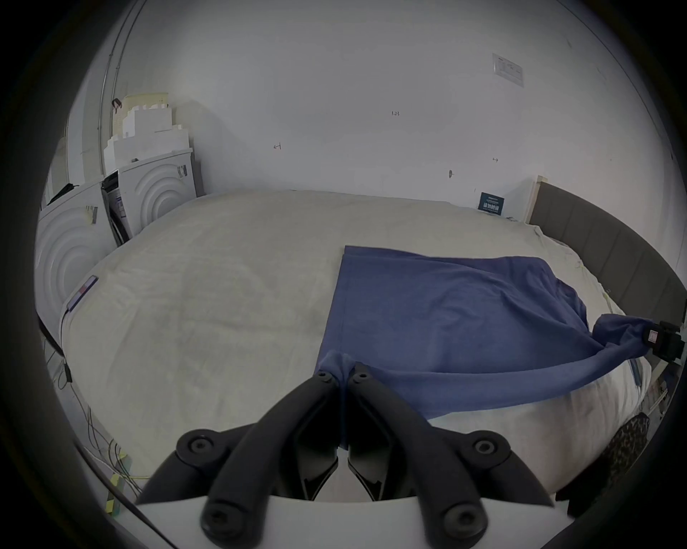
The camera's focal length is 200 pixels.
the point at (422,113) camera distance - 777 mm
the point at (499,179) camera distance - 879 mm
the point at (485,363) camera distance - 208 mm
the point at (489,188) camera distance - 927 mm
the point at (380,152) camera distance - 936 mm
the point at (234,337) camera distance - 254 mm
